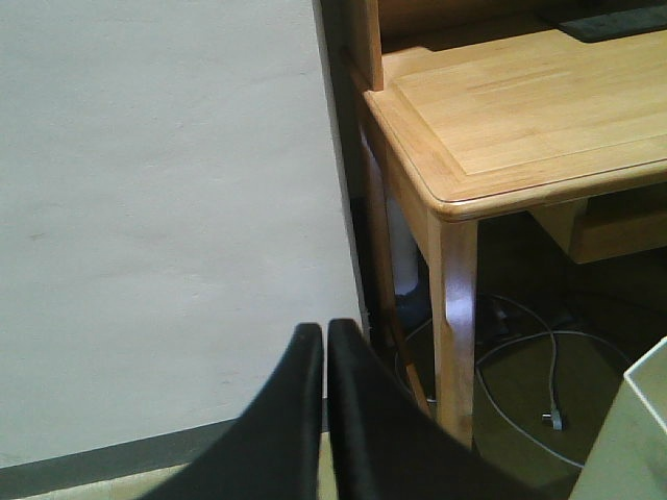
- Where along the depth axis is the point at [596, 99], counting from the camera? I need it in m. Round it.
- It's about 0.59 metres away.
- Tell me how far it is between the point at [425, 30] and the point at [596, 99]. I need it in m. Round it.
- 0.39 metres or so.
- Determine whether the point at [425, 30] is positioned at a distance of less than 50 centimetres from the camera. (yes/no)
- No.
